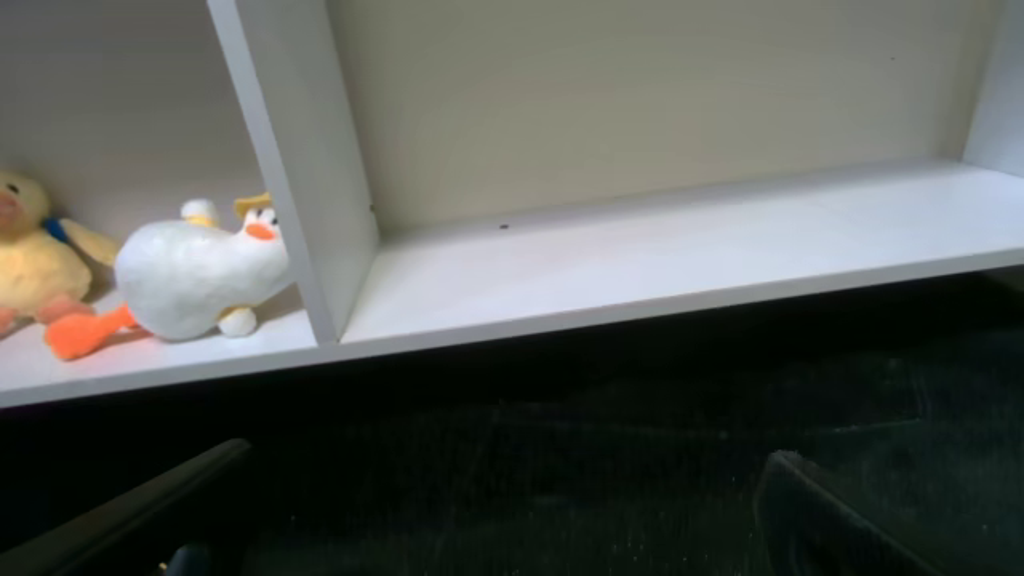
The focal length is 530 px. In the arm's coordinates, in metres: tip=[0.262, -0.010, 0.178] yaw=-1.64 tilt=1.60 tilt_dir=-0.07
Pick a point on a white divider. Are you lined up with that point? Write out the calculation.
White divider: pixel (296, 160)
Spot straight below the gripper: below the picture
Offset right in the picture ≈ -0.121 m
Offset up in the picture ≈ 0.216 m
Picture right, in the arm's axes = (cos(yaw), sin(yaw)) = (cos(-1.64), sin(-1.64)) = (-0.069, -0.998)
Picture up, in the arm's axes = (-sin(yaw), cos(yaw)) = (0.998, -0.069)
Move = offset right × picture right + offset up × picture up = -0.121 × (-0.069, -0.998) + 0.216 × (0.998, -0.069) = (0.224, 0.106) m
Target = tip + move = (0.262, -0.010) + (0.224, 0.106) = (0.486, 0.096) m
Distance to move = √(0.224² + 0.106²) = 0.248 m
Lined up (within 0.02 m)? 0.248 ≥ 0.02, so no
